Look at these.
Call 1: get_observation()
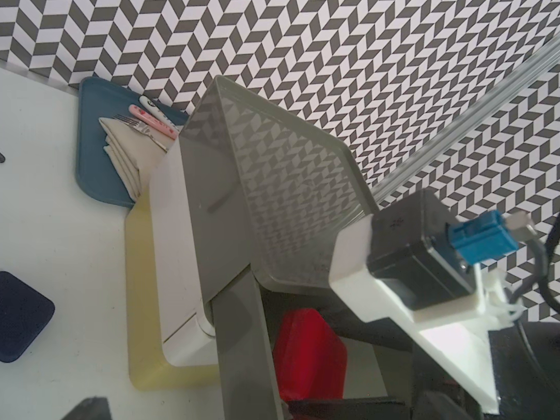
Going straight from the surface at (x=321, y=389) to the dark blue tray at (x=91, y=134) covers 15.7 inches.
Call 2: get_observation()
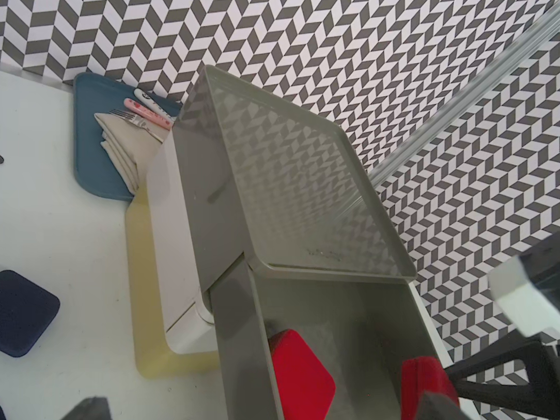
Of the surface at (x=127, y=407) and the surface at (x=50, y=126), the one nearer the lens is the surface at (x=127, y=407).
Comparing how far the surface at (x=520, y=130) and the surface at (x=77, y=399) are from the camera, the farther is the surface at (x=520, y=130).
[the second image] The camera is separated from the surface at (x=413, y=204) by 36.6 inches.
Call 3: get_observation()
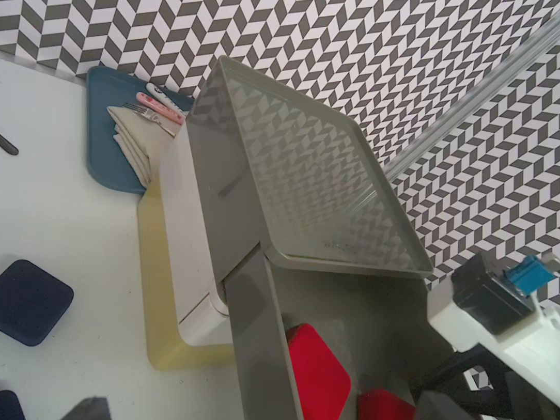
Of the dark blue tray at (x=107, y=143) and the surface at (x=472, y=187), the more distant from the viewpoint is the surface at (x=472, y=187).
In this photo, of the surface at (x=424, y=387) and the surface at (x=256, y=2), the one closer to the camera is the surface at (x=424, y=387).
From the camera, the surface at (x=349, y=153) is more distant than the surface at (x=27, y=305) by 4.5 inches.
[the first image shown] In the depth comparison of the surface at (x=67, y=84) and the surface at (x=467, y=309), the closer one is the surface at (x=467, y=309).
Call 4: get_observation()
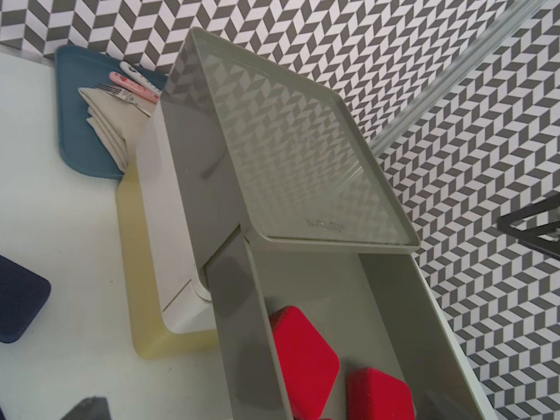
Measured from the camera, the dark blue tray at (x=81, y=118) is 16.3 inches away.
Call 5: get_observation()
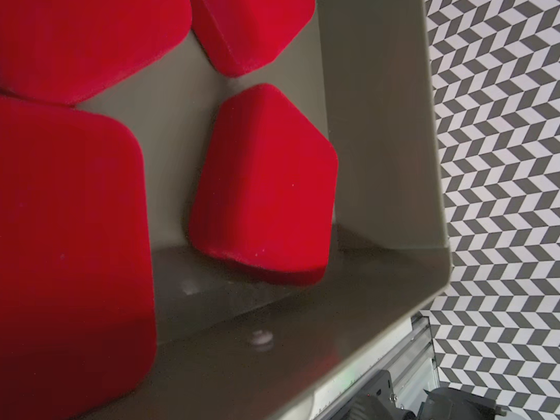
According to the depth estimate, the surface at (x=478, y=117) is 24.5 inches from the camera.
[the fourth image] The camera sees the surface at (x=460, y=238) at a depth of 32.6 inches.
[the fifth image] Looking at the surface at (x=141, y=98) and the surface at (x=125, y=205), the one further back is the surface at (x=141, y=98).
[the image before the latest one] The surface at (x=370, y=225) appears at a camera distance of 12.5 inches.
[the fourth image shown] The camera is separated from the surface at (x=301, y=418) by 9.0 inches.
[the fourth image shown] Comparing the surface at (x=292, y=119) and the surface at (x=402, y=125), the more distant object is the surface at (x=402, y=125).
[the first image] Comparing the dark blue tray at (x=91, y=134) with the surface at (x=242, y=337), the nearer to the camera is the surface at (x=242, y=337).
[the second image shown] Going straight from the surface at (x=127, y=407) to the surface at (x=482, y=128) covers 33.8 inches.
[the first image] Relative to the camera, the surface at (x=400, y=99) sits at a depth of 29.7 inches.
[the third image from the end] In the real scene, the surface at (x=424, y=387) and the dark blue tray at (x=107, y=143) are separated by 16.9 inches, point to point.
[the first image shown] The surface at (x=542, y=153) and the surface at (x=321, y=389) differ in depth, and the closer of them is the surface at (x=321, y=389).
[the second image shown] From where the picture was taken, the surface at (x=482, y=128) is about 32.7 inches away.
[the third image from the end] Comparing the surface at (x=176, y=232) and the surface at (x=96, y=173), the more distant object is the surface at (x=96, y=173).
